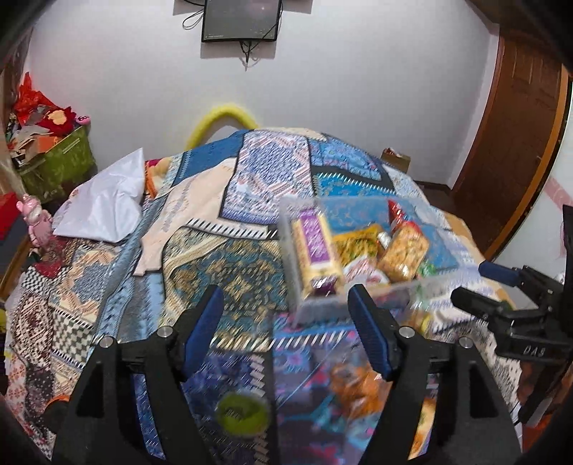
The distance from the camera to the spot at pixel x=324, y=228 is 25 cm.
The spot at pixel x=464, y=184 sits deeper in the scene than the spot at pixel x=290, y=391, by 140 cm.
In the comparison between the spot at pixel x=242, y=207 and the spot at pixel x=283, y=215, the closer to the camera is the spot at pixel x=283, y=215.
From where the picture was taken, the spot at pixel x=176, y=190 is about 42 cm away.
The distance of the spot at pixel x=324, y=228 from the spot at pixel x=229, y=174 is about 26 cm.
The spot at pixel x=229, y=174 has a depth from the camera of 43 cm.
